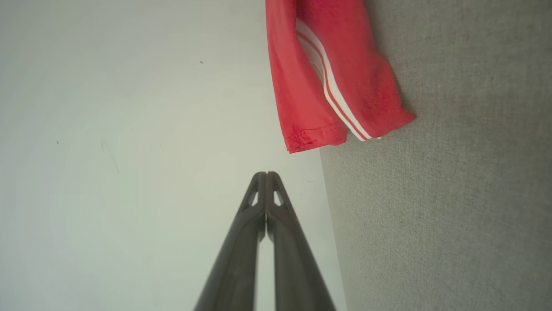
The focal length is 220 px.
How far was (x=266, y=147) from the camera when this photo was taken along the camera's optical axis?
572 millimetres

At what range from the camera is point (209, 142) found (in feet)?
1.797

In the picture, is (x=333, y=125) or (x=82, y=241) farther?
(x=82, y=241)

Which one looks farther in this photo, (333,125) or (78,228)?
(78,228)

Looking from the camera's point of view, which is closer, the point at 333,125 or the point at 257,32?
the point at 333,125

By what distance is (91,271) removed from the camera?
551mm

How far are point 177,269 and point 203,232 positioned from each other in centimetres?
14.1

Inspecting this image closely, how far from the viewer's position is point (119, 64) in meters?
0.485

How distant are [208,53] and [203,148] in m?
0.221

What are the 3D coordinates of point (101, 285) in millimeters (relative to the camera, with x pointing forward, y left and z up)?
(559, 496, -367)

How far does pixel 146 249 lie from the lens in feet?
1.867

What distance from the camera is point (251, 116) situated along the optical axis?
1.812 feet

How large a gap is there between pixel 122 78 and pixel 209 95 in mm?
198

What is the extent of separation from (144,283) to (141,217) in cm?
20.8

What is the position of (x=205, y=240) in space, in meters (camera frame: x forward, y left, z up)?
(0.591, 0.202, -0.240)

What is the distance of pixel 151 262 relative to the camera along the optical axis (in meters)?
0.576

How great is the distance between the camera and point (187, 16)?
48.6 cm

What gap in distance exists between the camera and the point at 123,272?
1.855 ft

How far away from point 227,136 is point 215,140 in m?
0.032

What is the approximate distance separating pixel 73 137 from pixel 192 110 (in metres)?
0.287

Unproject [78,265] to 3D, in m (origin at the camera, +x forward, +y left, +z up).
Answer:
(0.547, 0.547, -0.302)
